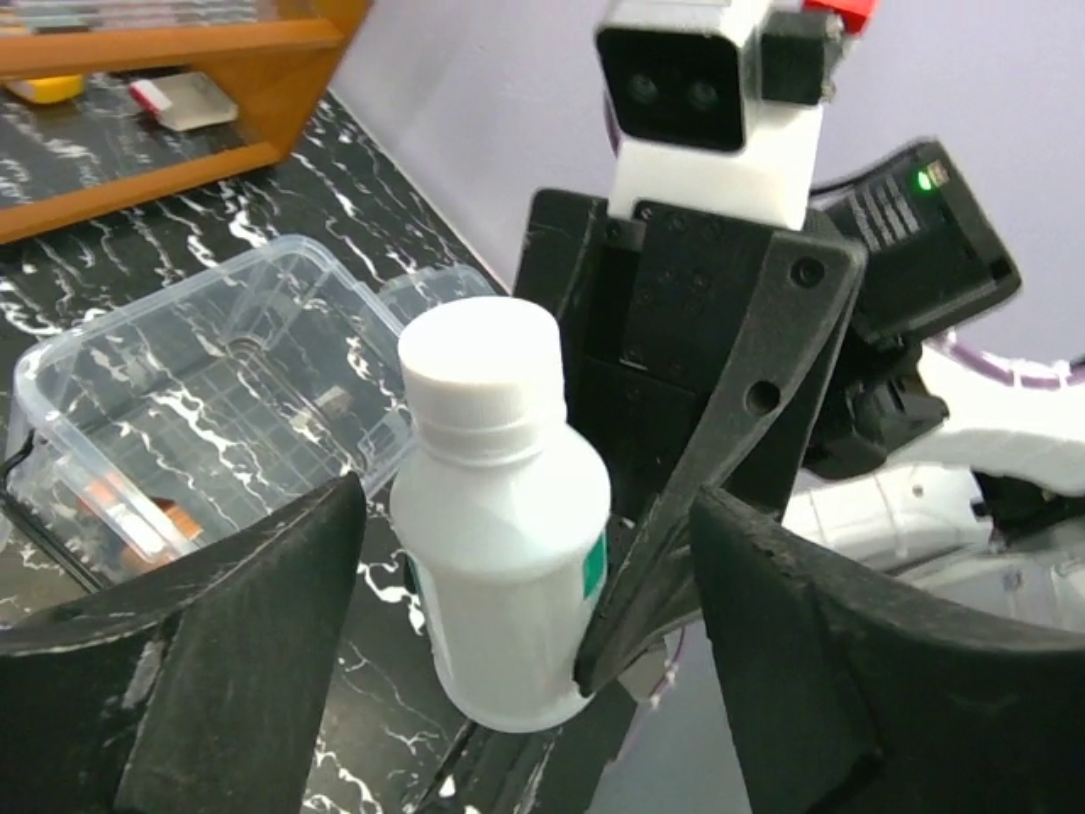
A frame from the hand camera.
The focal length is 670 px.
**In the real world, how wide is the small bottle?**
About 4.2 centimetres

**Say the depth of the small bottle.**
About 11.8 centimetres

